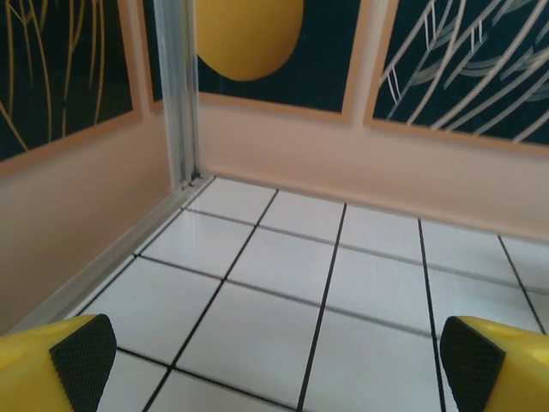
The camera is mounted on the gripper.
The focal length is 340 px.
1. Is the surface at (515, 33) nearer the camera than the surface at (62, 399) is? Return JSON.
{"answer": false}
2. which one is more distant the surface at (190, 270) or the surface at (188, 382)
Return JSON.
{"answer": "surface at (190, 270)"}
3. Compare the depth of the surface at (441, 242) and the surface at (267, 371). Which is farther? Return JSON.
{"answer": "surface at (441, 242)"}
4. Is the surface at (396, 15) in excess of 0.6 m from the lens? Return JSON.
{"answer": false}
